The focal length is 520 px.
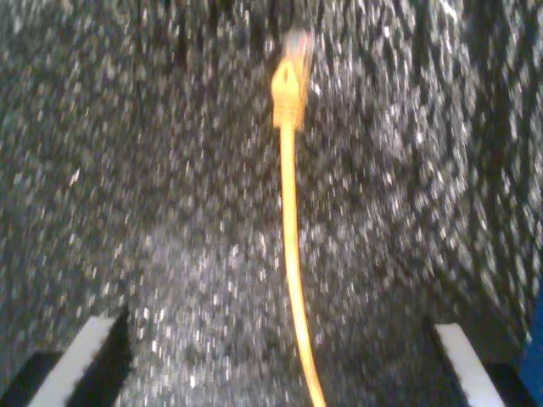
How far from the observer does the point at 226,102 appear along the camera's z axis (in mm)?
221

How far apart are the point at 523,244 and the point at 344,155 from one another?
10.3 centimetres

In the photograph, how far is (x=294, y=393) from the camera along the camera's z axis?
0.26 m

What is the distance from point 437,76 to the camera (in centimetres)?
22.5

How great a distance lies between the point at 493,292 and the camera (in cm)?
26.2

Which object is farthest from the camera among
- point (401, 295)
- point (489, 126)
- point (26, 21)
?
point (401, 295)

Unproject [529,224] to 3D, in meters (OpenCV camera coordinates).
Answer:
(0.123, 0.011, 0.254)

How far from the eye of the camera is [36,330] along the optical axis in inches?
9.43

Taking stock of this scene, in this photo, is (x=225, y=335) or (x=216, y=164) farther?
(x=225, y=335)

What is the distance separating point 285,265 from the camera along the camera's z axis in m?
0.25

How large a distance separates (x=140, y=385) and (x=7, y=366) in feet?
0.20

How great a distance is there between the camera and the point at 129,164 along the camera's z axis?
0.23 metres

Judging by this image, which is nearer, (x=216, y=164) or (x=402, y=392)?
(x=216, y=164)

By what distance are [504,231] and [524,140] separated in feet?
0.15

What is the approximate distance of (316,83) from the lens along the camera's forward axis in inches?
8.77

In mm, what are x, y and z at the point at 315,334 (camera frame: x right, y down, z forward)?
(19, 66, 256)
